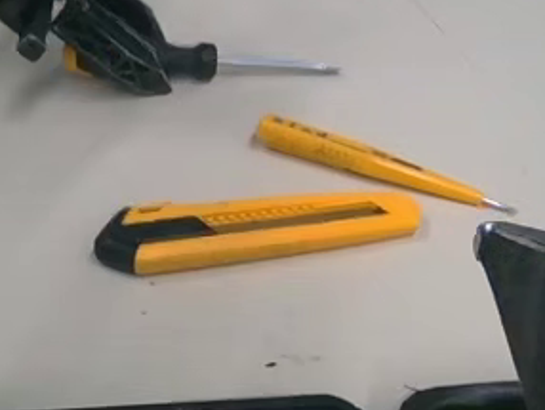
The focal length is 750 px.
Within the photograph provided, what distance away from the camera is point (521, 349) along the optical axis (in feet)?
0.32

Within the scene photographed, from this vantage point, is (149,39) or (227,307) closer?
(227,307)

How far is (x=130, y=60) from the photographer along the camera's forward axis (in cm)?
38.1

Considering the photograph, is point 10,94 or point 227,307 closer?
point 227,307

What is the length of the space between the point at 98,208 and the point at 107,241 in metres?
0.03

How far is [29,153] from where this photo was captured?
0.36 m

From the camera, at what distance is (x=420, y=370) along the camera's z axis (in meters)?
0.29

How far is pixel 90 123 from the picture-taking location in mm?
377

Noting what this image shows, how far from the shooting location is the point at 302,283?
0.32 metres

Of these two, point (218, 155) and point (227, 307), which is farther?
point (218, 155)

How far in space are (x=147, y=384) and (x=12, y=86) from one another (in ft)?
0.67

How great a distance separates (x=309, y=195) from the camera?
34.3 centimetres

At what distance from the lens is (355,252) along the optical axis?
0.33 metres

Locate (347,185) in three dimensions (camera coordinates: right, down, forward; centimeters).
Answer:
(3.4, -0.9, 36.3)

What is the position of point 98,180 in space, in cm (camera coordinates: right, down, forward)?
(-8.3, -1.2, 34.7)

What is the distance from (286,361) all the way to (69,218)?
4.61 inches

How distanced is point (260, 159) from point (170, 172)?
0.04 m

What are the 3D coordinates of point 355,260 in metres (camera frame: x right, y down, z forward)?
(0.034, 0.023, 0.328)

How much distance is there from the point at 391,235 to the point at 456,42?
0.18m

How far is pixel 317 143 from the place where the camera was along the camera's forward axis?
0.37 meters

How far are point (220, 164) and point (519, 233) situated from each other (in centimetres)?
27.1
